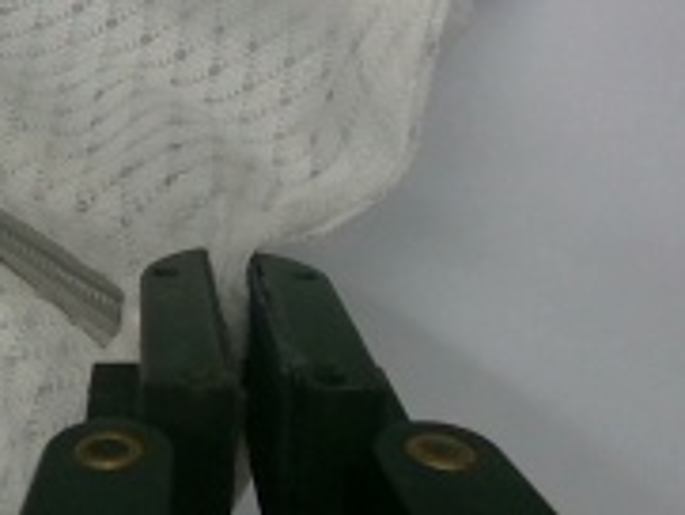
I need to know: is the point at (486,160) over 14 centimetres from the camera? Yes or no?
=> Yes
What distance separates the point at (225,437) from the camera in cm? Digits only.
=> 7.6
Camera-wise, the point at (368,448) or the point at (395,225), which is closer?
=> point at (368,448)
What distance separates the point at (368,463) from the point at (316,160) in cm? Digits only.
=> 6.6
